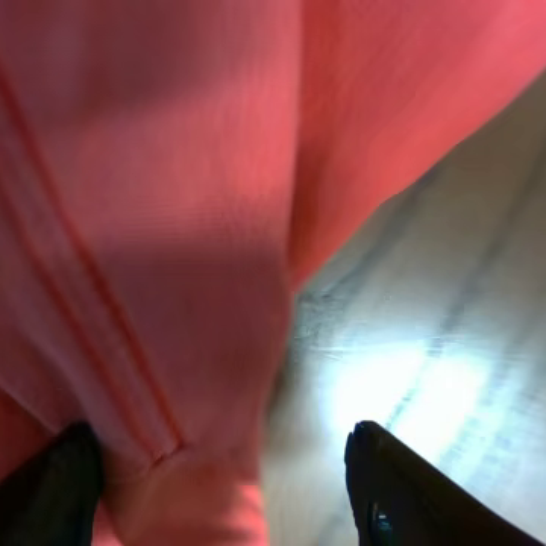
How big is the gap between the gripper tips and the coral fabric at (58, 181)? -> Roughly 0.059 m
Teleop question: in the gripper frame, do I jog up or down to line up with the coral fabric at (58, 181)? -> Up
